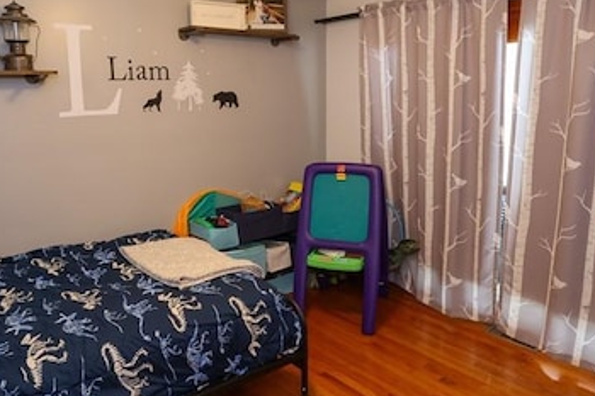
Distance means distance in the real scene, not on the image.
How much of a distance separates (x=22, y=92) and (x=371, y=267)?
2.34 m

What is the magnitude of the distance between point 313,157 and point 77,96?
2036 mm

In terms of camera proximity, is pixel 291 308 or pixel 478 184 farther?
pixel 478 184

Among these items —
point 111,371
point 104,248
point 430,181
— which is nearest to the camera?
point 111,371

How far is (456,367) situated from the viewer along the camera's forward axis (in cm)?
273

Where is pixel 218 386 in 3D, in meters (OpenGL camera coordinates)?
(-0.35, -0.81, -2.07)

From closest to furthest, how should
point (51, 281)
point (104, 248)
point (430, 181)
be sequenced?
point (51, 281) < point (104, 248) < point (430, 181)

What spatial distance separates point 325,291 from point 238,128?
56.7 inches

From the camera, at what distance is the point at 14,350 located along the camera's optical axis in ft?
5.48

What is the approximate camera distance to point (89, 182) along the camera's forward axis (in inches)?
114

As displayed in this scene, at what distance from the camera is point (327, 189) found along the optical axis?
3.24 m

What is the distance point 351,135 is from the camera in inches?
155

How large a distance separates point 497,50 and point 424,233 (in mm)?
1319

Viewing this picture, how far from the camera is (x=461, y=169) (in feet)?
10.3

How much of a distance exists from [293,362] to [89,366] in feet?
3.26

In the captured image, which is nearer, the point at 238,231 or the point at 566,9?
the point at 566,9

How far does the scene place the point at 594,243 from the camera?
2.59 m

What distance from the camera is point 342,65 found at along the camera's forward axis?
12.7 ft

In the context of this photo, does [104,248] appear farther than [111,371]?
Yes

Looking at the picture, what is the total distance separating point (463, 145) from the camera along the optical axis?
10.2 feet

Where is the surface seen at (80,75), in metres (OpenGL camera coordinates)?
(-1.34, 0.76, -2.74)

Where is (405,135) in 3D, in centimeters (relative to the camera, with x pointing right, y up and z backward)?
(76, 46, -337)

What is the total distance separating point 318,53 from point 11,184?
8.42 feet
